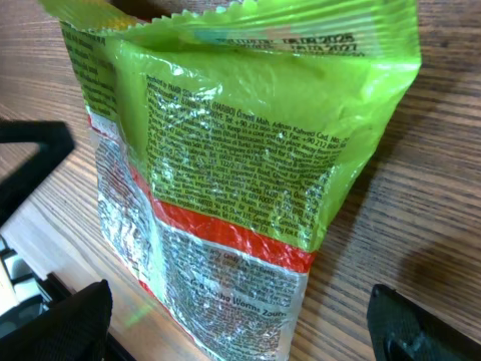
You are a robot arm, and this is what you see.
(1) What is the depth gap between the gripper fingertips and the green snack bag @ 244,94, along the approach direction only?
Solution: Approx. 1.5 centimetres.
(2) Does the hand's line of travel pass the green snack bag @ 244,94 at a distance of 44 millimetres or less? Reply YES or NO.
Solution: NO
